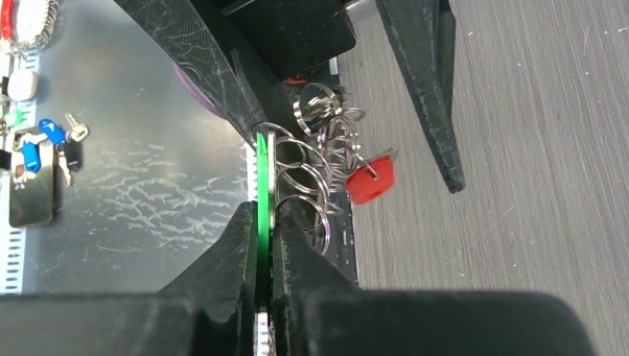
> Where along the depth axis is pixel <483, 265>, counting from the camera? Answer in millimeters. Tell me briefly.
From where the picture was taken, pixel <483, 265> is about 525 millimeters away.
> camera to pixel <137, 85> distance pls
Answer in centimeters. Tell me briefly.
The estimated depth of pixel <137, 85> from the camera is 63.4 centimeters.
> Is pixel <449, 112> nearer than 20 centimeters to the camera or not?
yes
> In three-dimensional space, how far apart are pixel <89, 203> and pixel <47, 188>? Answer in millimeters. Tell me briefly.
distance from pixel <89, 203> to pixel <47, 188> is roughly 67 millimeters
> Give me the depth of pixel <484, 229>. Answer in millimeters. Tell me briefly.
From the viewpoint of this photo, pixel <484, 229> is 532 millimeters away.
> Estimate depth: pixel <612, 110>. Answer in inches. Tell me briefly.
The distance between the lens and pixel <612, 110> is 21.0 inches.
